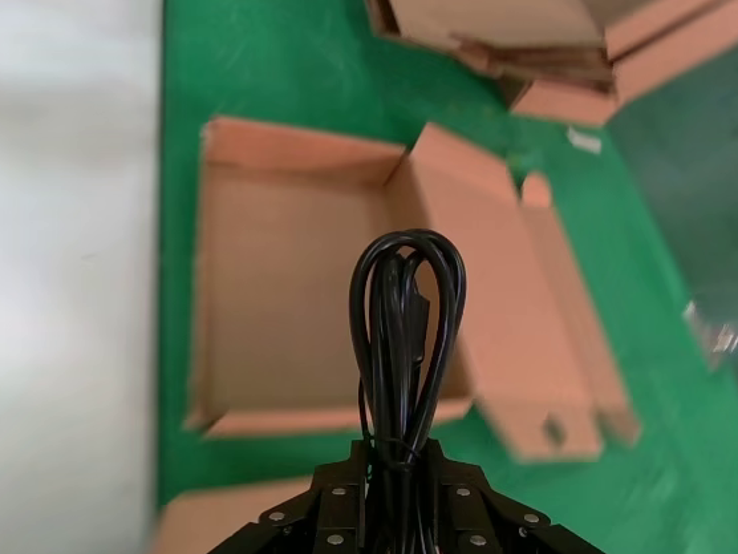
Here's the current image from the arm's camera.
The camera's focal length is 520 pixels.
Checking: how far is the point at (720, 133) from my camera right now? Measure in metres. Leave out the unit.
2.726
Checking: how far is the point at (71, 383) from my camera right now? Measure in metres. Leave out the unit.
0.343
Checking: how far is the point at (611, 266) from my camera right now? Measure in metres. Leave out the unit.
0.597
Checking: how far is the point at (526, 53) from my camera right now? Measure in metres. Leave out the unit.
0.521
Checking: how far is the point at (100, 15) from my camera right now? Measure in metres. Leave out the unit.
0.515
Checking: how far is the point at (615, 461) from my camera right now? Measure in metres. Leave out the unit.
0.456
